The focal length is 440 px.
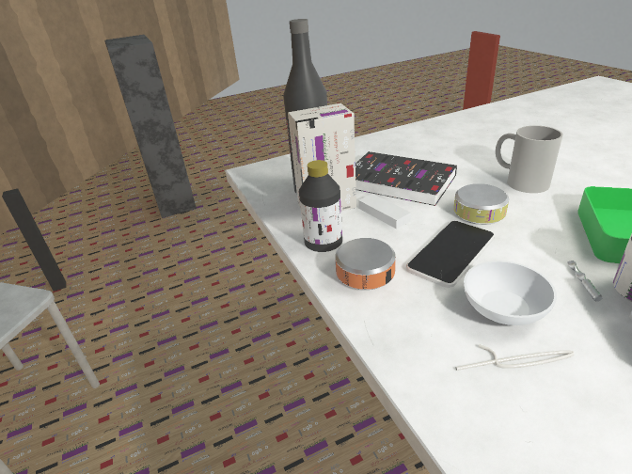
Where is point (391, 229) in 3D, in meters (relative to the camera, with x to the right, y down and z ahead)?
(0.126, -0.013, 0.723)

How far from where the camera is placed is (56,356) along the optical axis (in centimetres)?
182.2

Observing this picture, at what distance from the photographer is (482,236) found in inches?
26.43

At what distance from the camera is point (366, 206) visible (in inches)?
30.09

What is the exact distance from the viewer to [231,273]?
7.222ft

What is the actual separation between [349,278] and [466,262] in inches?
6.76

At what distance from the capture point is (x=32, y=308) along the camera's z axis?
4.529 feet

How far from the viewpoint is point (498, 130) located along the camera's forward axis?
3.401 ft

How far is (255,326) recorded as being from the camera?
1878 millimetres

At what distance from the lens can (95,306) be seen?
6.796 ft

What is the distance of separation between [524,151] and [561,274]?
0.254 meters

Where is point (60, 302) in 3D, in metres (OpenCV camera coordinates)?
(-1.233, 0.316, 2.114)

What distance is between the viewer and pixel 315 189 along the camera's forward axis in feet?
2.072

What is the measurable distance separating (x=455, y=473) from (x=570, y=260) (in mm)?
365

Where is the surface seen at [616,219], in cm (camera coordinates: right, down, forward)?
(47.8, -2.8, 69.1)

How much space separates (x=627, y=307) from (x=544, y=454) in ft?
0.832
